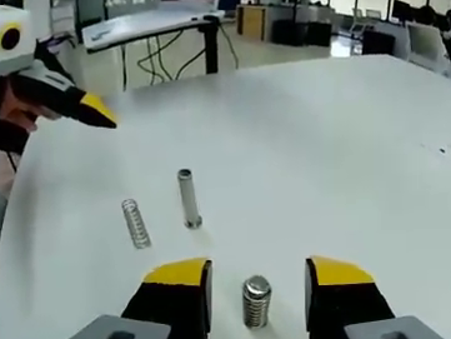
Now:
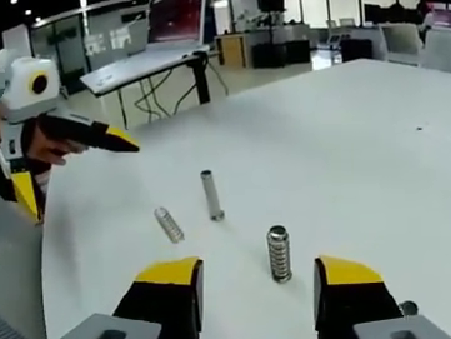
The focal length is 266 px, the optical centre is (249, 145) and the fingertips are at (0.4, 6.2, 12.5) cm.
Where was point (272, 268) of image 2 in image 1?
[246, 317]
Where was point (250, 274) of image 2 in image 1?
[219, 312]
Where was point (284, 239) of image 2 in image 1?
[264, 296]
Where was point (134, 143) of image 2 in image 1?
[110, 118]
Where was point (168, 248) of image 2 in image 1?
[130, 253]
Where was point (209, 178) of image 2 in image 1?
[187, 179]
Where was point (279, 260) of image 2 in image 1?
[255, 314]
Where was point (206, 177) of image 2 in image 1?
[185, 177]
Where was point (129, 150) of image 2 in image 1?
[104, 126]
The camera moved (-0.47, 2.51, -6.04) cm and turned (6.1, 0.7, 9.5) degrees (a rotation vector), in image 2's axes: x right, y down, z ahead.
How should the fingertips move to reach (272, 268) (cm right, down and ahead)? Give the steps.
Match in image 1: (246, 317)
Lens distortion: too large to triangulate
Depth by eye ≈ 19.9 cm
Right of the camera ≈ 1.9 cm
Down from the camera ≈ 10.0 cm
Offset = (right, down, depth) − fingertips = (1.9, 10.0, 19.9) − (0.4, 6.2, 12.5) = (1.5, 3.8, 7.4) cm
Between the fingers? no
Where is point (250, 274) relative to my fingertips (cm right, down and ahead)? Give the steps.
Match in image 1: (219, 312)
Lens distortion: too large to triangulate
Depth by eye ≈ 20.8 cm
Right of the camera ≈ 0.1 cm
Down from the camera ≈ 11.1 cm
Offset = (right, down, depth) − fingertips = (0.1, 11.1, 20.8) − (0.4, 6.2, 12.5) = (-0.3, 4.9, 8.3) cm
Between the fingers? no
